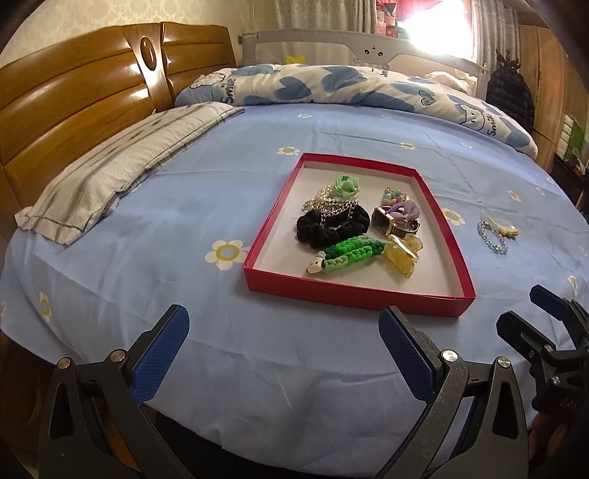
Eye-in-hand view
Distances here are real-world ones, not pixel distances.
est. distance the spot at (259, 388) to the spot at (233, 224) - 19.0 cm
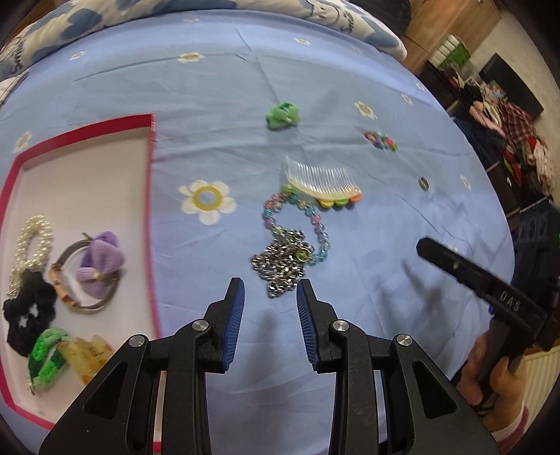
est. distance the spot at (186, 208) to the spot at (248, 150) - 9.1 cm
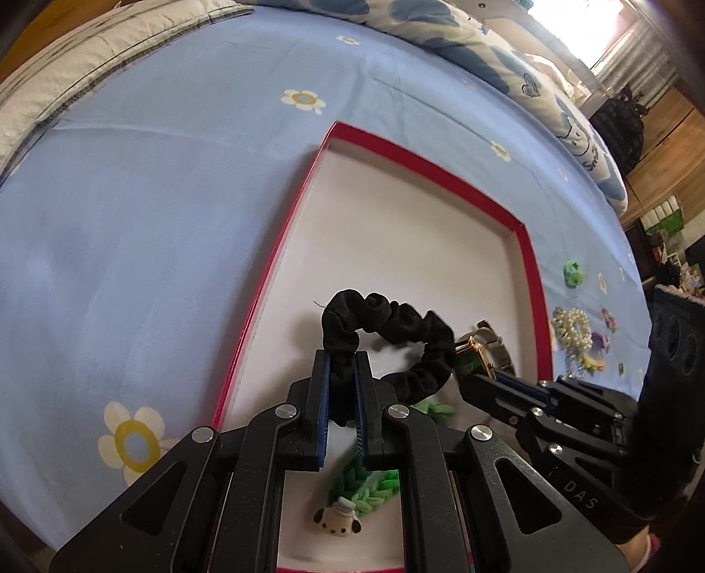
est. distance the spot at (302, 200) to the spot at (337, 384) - 11.9 cm
